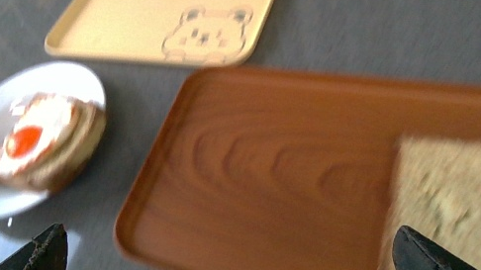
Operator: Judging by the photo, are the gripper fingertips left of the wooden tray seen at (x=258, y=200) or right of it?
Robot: Left
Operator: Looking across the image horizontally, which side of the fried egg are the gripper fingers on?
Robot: Right
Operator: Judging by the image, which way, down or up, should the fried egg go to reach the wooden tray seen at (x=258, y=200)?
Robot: Down
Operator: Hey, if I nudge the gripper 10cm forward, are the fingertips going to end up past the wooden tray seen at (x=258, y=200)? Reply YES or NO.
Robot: NO
